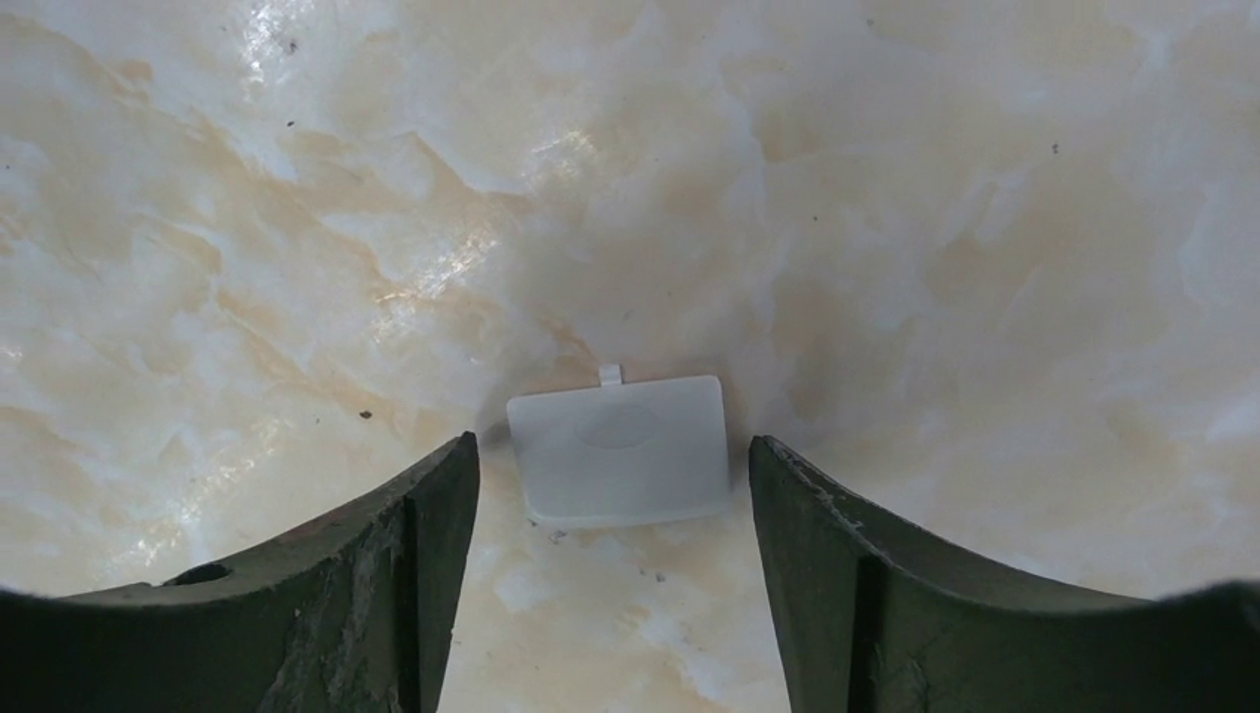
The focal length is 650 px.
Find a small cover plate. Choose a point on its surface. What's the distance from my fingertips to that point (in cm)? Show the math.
Where the fingertips would meet: pixel (613, 449), depth ≈ 14.9 cm
Small cover plate: pixel (621, 450), depth ≈ 15.3 cm
Ahead = object depth - fingertip depth = 15.3 - 14.9 = 0.4 cm
Right of the fingertips ≈ 0.2 cm
Down from the fingertips ≈ 0.1 cm
Distance = √(ahead² + right² + down²) = √(0.4² + 0.2² + 0.1²) = 0.5 cm
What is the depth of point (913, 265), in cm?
13.4
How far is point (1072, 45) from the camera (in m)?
0.118
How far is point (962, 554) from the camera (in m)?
0.084
